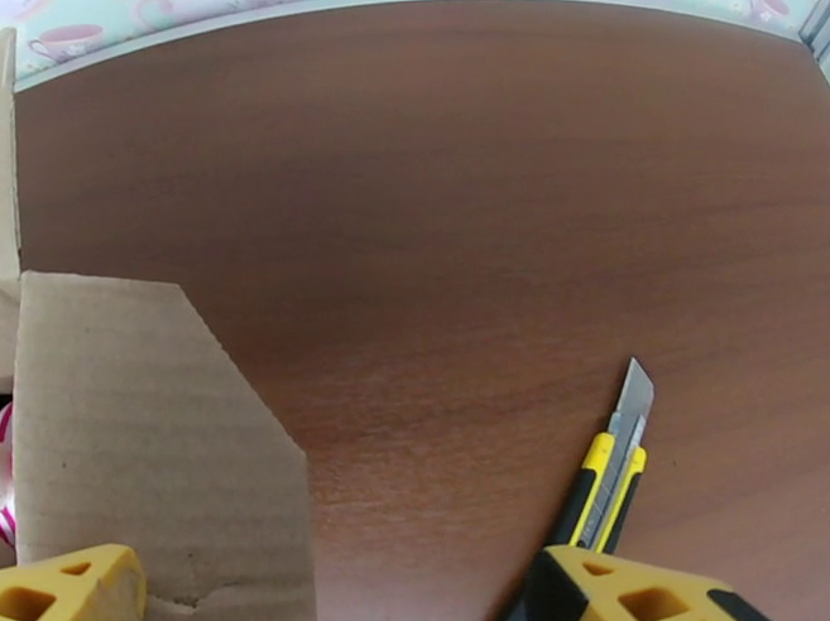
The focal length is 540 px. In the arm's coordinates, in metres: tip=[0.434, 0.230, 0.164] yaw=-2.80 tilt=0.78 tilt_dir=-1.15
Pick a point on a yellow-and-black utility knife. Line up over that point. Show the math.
Yellow-and-black utility knife: pixel (609, 489)
Spot straight below the gripper: (378, 509)
Error right in the image ≈ 0.110 m
Error up in the image ≈ 0.001 m
Image right, in the arm's axes = (cos(yaw), sin(yaw)) = (cos(-2.80), sin(-2.80)) = (-0.942, -0.335)
Image up, in the arm's axes = (-sin(yaw), cos(yaw)) = (0.335, -0.942)
Move = error right × image right + error up × image up = 0.110 × (-0.942, -0.335) + 0.001 × (0.335, -0.942) = (-0.103, -0.038) m
Goal = tip + move = (0.434, 0.230) + (-0.103, -0.038) = (0.331, 0.192) m
Distance to move = √((-0.103)² + (-0.038)²) = 0.110 m
Lined up before moving (within 0.02 m)? 0.110 ≥ 0.02, so no
